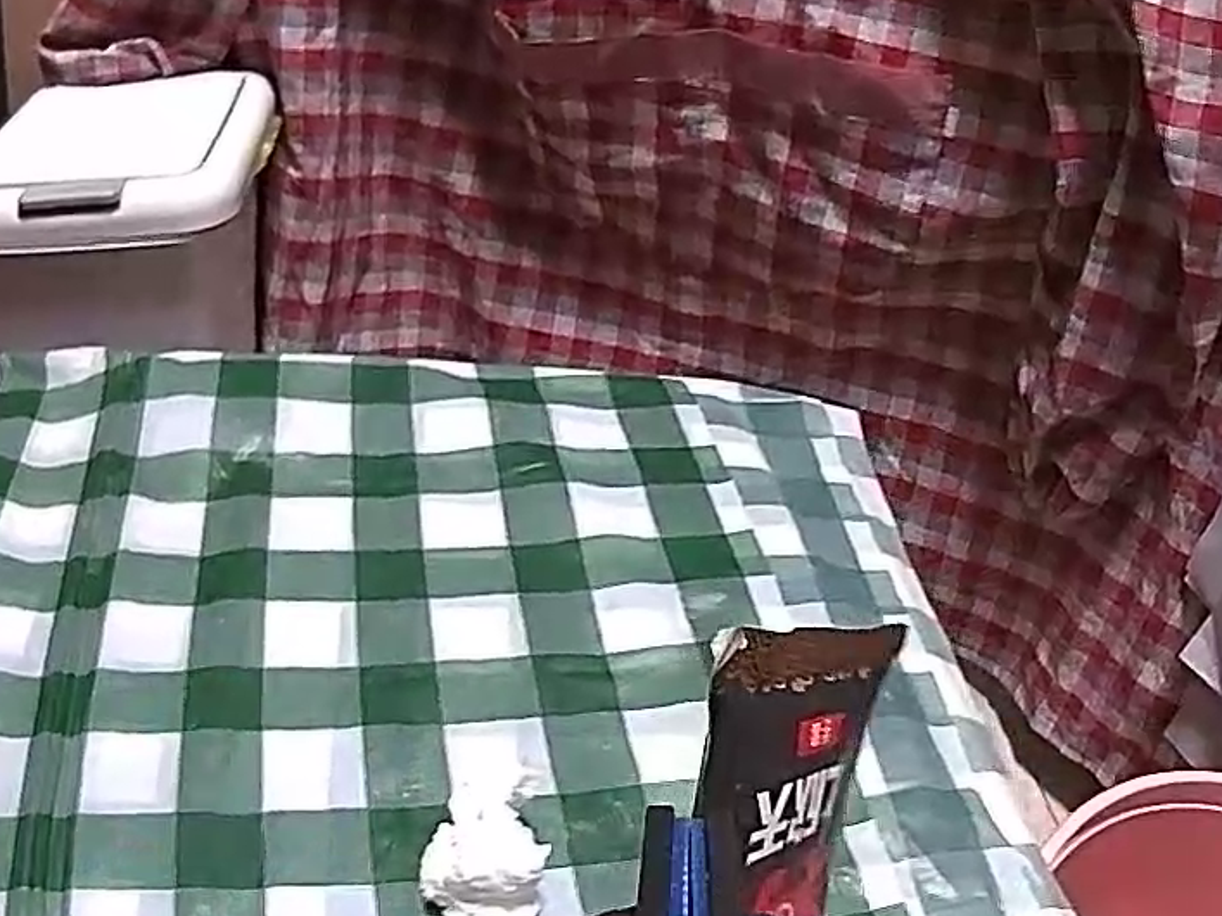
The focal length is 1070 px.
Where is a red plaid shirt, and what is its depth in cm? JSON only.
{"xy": [906, 2], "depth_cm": 58.5}
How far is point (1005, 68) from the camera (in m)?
0.576
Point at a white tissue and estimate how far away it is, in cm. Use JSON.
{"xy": [483, 861], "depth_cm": 27.7}
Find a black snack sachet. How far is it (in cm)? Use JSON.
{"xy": [790, 697], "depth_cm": 14.1}
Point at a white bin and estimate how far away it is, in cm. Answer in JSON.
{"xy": [108, 213], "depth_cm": 50.4}
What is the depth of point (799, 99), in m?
0.632
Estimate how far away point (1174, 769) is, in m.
0.644
